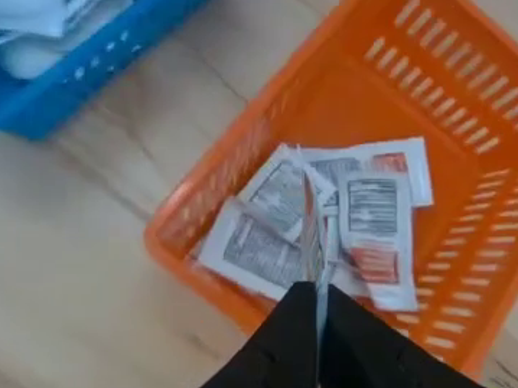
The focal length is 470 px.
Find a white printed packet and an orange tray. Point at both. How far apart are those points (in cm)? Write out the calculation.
White printed packet: pixel (374, 214), depth ≈ 20.9 cm
Orange tray: pixel (406, 69), depth ≈ 22.2 cm
Gap in the image plane ≈ 7.1 cm
Depth gap = 22.2 − 20.9 = 1.3 cm
Straight-line distance = √(gap in the image plane² + depth gap²) = √(7.1² + 1.3²) = 7.2 cm
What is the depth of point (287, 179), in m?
0.21
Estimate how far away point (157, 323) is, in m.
0.18
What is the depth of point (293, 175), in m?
0.21
